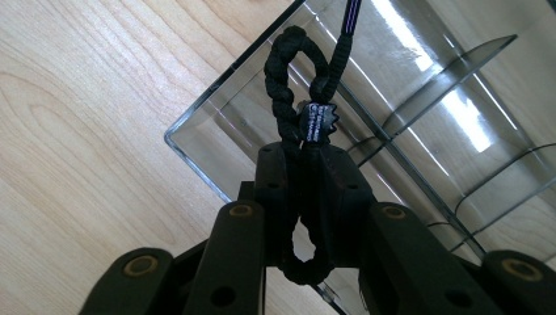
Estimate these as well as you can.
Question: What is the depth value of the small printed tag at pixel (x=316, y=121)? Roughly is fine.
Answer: The camera is 94 mm from the small printed tag at pixel (x=316, y=121).

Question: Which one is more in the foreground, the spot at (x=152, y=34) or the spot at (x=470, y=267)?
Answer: The spot at (x=470, y=267) is nearer.

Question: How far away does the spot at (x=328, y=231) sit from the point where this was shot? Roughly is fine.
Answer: Roughly 82 mm.

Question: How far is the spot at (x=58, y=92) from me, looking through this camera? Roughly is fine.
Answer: Its depth is about 146 mm.

